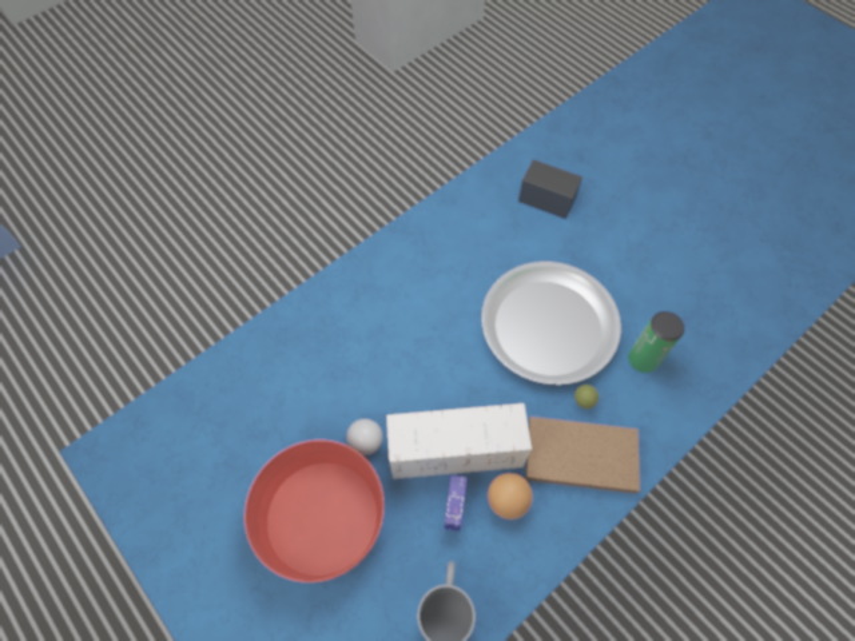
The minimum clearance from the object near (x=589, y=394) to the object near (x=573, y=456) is 2.6 centimeters.
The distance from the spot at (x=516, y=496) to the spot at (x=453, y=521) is 9.9 centimeters.
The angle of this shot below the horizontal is 62°.
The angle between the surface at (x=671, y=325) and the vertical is 90°.
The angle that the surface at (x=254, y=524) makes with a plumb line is 9°.
